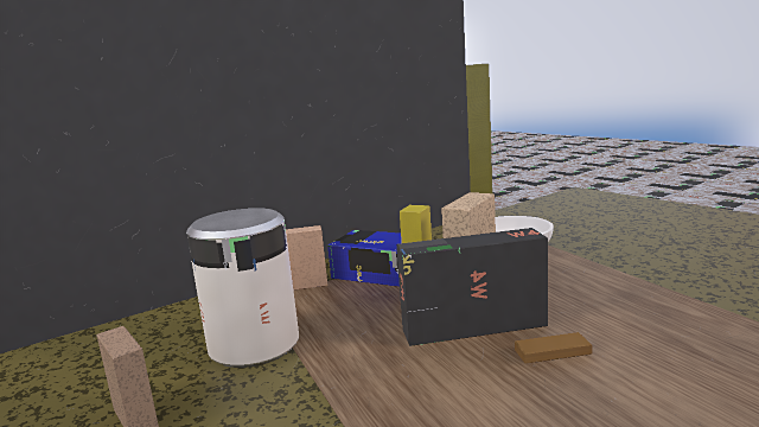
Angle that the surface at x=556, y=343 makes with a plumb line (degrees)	88°
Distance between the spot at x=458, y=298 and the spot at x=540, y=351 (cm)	7 cm
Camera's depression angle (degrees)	15°
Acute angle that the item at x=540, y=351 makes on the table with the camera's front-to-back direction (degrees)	84°
